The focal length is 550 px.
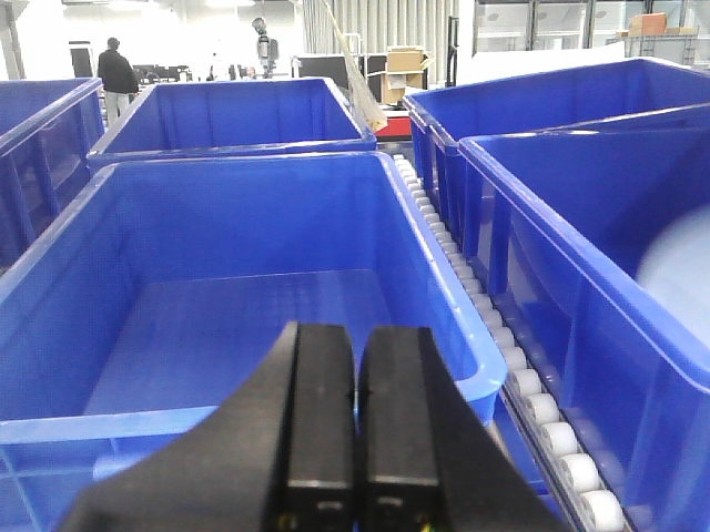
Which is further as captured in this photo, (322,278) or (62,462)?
(322,278)

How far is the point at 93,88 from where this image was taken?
1029mm

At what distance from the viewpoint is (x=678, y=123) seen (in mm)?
724

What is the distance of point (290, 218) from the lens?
66.1 centimetres

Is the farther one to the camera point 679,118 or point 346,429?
point 679,118

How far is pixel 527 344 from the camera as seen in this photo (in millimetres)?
557

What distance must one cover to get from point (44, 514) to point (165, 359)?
0.262 meters

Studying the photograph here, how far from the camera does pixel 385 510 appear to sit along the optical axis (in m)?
0.076

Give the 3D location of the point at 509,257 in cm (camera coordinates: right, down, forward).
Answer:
(17.6, 1.6, 57.0)

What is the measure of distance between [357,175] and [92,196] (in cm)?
28.4

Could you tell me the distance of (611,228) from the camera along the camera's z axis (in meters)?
0.747

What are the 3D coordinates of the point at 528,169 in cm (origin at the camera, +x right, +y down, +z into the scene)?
(24.0, -9.4, 70.3)

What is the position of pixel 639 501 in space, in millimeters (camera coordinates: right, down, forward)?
(202, 176, 372)

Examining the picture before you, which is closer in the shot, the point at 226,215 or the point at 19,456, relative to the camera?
the point at 19,456

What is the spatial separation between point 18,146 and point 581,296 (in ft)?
2.316

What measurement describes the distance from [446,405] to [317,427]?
22 millimetres

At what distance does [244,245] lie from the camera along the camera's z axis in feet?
2.197

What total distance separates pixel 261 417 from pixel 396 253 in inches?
18.03

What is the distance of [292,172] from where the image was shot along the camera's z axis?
25.15 inches

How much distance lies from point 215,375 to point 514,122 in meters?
0.756

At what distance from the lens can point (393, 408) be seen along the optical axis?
0.292 ft

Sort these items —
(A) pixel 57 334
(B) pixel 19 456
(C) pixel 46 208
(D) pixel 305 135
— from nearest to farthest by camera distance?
(B) pixel 19 456 < (A) pixel 57 334 < (C) pixel 46 208 < (D) pixel 305 135

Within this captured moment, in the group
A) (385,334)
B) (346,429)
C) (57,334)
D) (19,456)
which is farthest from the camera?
(57,334)
